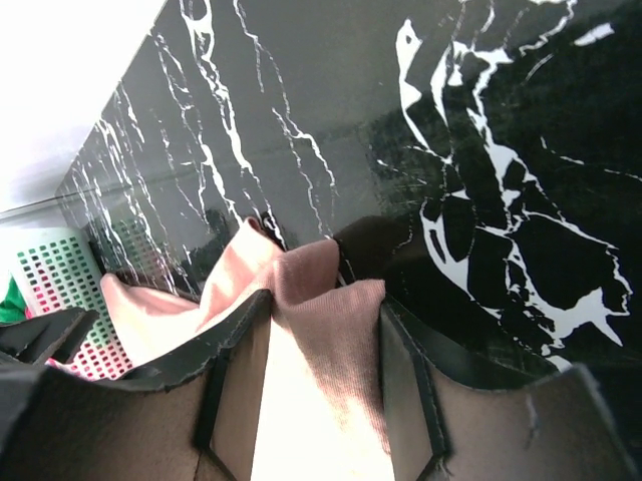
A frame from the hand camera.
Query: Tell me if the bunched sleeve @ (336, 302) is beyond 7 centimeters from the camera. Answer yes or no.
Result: Yes
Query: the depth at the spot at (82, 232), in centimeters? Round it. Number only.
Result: 61
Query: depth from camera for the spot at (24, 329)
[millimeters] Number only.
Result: 454
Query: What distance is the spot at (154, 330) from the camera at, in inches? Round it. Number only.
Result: 15
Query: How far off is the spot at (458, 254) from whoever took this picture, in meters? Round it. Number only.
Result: 0.12
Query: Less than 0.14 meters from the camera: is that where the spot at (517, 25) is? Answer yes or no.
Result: Yes
